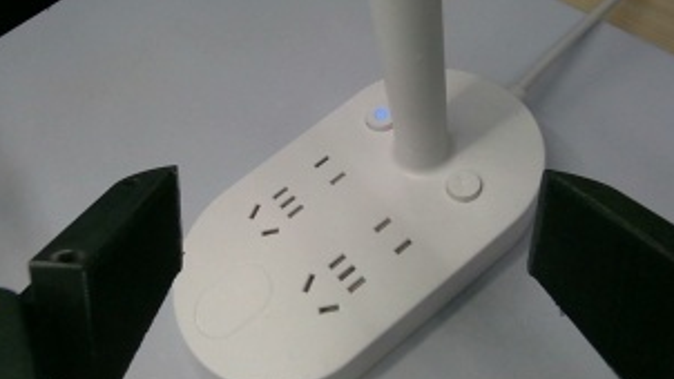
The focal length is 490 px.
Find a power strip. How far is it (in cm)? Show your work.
Pixel: (342, 241)
Opposite edges: (200, 360), (515, 98)
Span in pixels = √((515 - 200)² + (360 - 98)²) = 410 px
Real span ≈ 17.6 cm
Distance from the camera = focal length · real span / span in pixels = 490 · 17.6 / 410 = 21.0 cm
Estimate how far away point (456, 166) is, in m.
0.21
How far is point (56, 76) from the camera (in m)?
0.37
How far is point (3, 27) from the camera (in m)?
0.49
